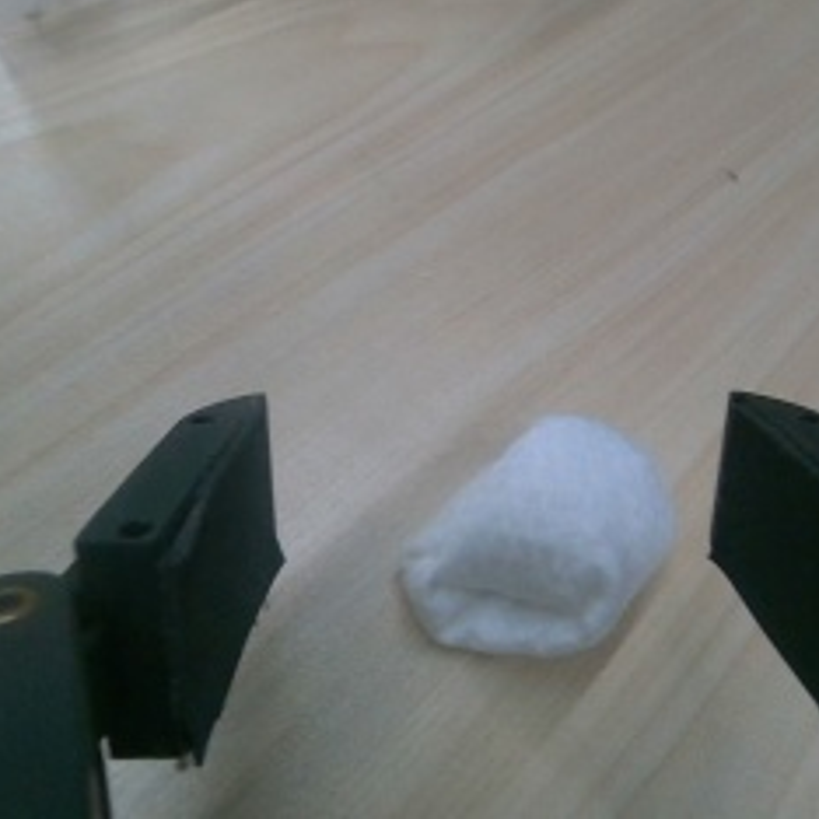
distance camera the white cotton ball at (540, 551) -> about 12.6 centimetres
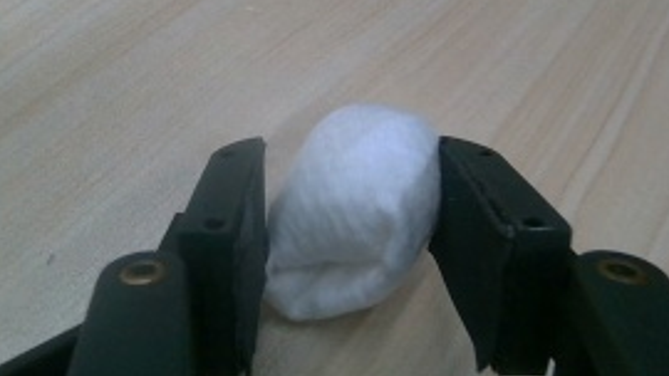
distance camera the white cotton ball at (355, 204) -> about 8.8 centimetres
